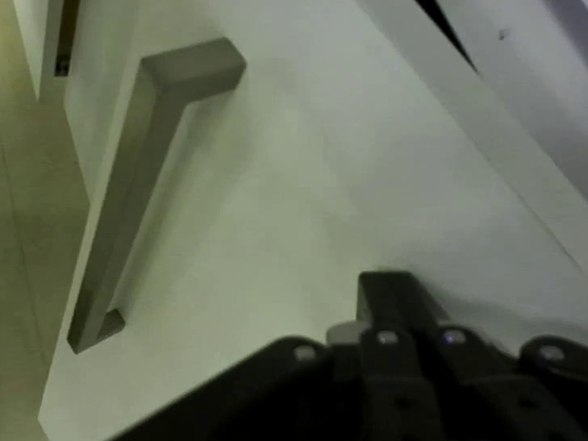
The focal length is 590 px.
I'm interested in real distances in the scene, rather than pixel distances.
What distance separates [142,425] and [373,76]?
105 mm

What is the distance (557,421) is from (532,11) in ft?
0.593

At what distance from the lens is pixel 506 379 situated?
10.5cm

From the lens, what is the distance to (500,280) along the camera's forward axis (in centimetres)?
14.4

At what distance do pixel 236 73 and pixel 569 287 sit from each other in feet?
0.402

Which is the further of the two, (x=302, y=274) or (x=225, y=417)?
(x=302, y=274)

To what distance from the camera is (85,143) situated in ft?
3.015

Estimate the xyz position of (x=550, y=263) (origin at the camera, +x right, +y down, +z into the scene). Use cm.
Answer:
(5.7, 1.0, 13.4)

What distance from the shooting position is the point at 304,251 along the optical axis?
20.1 centimetres

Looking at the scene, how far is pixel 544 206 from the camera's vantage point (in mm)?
135

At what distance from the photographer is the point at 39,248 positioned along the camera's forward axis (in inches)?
38.33

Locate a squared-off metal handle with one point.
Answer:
(128,197)

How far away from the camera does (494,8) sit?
9.76 inches

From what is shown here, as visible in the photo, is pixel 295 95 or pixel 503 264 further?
pixel 295 95

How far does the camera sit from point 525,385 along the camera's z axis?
10.3cm

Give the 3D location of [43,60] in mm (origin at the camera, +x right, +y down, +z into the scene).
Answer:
(-386, -247, 912)

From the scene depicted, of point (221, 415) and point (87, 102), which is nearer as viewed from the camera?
point (221, 415)

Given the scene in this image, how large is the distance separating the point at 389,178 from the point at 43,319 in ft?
2.896
